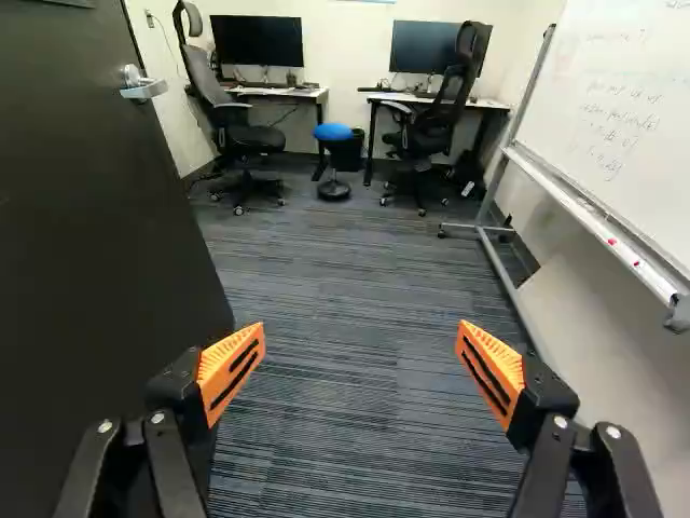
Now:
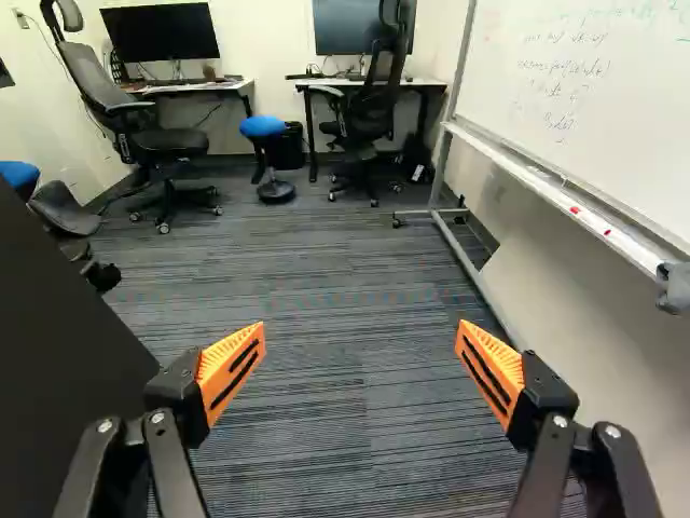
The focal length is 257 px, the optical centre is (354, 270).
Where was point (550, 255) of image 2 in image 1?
[587, 281]
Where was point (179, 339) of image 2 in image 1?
[248, 303]
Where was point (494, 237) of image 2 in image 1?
[536, 259]
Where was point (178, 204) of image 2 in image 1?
[253, 192]
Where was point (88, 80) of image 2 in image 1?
[201, 79]
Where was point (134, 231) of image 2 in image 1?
[212, 209]
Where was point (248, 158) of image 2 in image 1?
[313, 157]
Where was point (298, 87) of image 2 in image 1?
[369, 100]
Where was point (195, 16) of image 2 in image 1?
[287, 28]
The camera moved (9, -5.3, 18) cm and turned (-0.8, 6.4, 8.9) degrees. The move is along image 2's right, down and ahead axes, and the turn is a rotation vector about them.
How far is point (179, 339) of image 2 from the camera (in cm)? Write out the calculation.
In image 1: (248, 303)
Lens distortion: small
Without the rotation = (248, 303) rotated by (0.8, -6.4, -8.9) degrees = (220, 320)
Shift in x = 220 − 179 = 41 px
Pixels from centre = 220 − 354 = -134 px
Depth = (focal length × move right − pixels from centre × move ahead) / shift = (257 × 9 − (-134) × 18) / 41 = (2313 − (-2412)) / 41 = 4725 / 41 = 115.2 cm
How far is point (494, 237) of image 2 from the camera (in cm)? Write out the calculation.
In image 1: (536, 259)
Lens distortion: small
Without the rotation = (536, 259) rotated by (0.8, -6.4, -8.9) degrees = (492, 232)
Shift in y = 232 − 237 = -5 px, too small to triangulate
Depth by eye ≈ 159.4 cm
